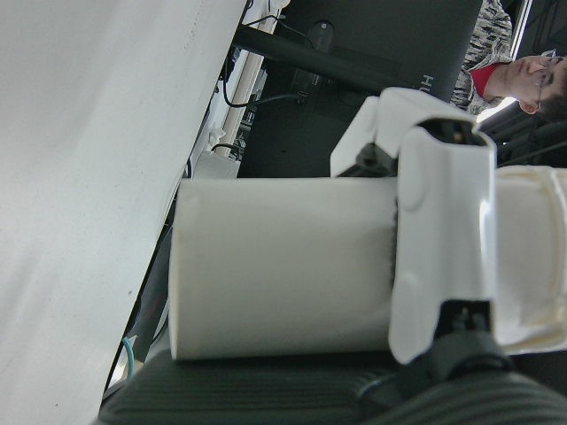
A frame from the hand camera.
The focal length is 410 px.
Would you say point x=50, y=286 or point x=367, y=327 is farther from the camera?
Point x=50, y=286.

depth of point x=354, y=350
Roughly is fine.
4 inches.

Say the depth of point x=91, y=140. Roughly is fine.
11 inches.

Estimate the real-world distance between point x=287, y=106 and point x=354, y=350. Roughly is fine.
25 inches.

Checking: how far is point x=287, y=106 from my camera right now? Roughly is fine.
28 inches.

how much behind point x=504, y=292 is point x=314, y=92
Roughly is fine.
23 inches.

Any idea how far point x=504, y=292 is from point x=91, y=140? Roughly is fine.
10 inches.

